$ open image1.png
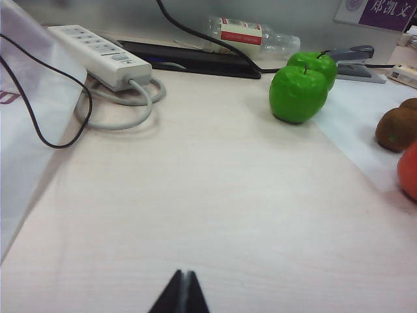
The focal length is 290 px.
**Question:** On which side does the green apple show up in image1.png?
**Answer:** Right.

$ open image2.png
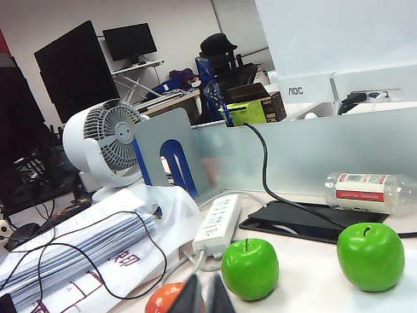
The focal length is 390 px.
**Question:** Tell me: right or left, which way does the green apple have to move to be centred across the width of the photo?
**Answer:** Left.

